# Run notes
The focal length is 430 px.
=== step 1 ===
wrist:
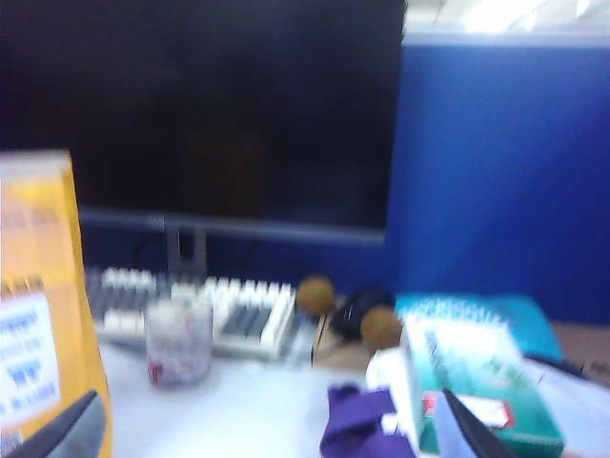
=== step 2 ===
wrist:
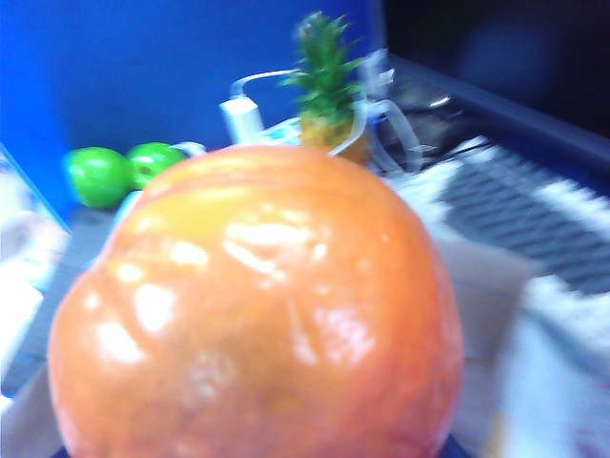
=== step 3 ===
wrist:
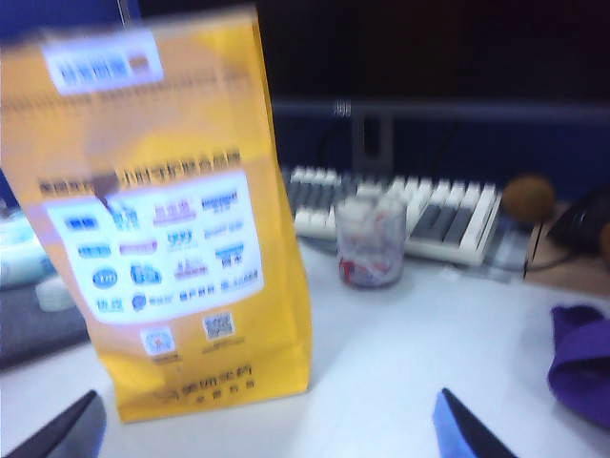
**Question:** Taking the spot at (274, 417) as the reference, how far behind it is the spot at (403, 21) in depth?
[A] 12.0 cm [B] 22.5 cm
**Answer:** [A]

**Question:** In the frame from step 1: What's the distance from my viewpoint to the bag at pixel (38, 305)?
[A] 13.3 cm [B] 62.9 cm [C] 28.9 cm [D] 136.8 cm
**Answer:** [C]

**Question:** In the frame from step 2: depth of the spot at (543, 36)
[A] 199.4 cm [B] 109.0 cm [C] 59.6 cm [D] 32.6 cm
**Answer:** [D]

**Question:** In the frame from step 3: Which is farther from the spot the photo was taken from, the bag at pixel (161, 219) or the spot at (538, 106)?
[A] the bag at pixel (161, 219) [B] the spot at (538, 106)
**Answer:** [B]

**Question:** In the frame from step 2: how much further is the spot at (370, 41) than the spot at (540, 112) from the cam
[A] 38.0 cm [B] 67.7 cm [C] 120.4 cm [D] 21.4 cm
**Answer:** [A]

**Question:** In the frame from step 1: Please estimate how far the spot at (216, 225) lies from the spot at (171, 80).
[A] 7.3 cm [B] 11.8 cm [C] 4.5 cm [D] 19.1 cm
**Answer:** [D]

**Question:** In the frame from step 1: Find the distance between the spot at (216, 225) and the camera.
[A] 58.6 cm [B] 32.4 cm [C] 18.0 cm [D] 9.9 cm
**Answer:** [A]

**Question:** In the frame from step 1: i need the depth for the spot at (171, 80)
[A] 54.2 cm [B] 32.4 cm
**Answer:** [A]

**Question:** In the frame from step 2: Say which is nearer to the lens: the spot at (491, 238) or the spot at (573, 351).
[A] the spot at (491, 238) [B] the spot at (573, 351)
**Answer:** [B]

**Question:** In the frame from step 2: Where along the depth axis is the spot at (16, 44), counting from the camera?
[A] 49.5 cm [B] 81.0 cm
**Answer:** [A]

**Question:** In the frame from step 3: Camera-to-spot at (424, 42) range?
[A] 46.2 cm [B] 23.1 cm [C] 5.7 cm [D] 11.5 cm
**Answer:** [A]

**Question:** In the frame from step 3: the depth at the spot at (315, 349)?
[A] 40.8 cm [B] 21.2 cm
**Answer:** [A]

